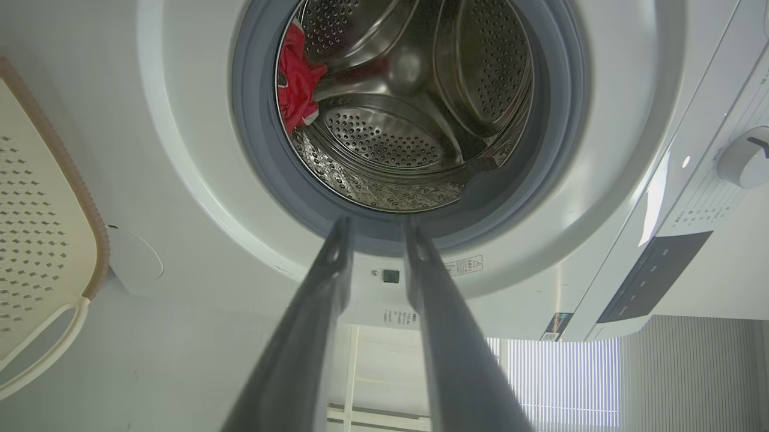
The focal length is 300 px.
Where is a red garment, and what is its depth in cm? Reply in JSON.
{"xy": [303, 72], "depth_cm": 44.6}
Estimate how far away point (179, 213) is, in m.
0.38
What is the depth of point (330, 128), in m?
0.75
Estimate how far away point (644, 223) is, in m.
0.32
